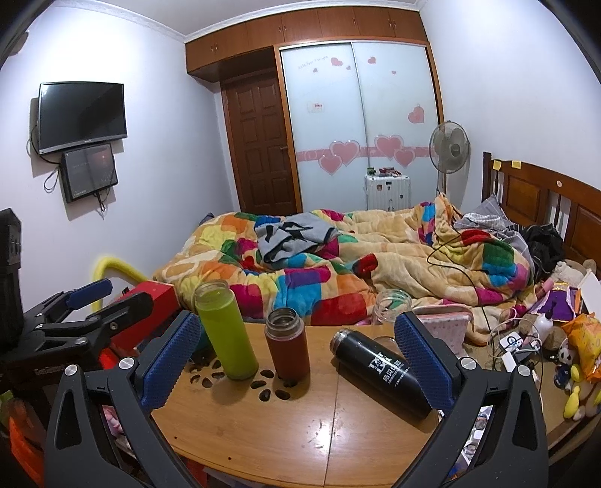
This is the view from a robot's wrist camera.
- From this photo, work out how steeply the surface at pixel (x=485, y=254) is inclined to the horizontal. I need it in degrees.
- 72 deg
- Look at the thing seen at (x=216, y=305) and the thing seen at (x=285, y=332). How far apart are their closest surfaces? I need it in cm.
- 3.6 centimetres
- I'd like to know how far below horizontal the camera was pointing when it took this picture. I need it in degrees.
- 22 deg
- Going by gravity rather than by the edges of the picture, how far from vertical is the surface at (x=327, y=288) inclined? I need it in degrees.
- 63 deg
